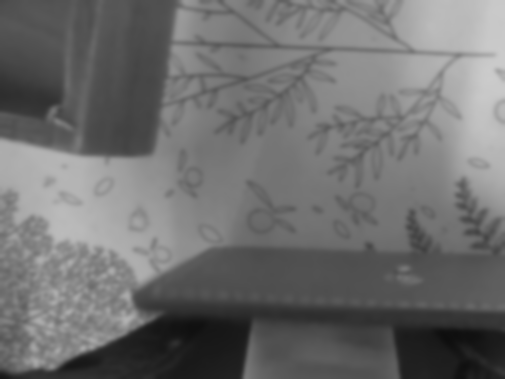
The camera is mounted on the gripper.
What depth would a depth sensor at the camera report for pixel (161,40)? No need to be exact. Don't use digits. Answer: fifteen centimetres
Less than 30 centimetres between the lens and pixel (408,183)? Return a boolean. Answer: true
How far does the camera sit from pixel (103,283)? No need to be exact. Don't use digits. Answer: seventeen centimetres
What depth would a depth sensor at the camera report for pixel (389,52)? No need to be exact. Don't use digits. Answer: fifteen centimetres
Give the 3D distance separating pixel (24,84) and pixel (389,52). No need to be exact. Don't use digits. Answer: twelve centimetres
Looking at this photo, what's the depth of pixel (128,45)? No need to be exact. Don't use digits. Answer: thirteen centimetres
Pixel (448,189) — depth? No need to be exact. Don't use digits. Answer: fifteen centimetres
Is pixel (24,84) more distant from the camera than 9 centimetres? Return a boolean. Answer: true
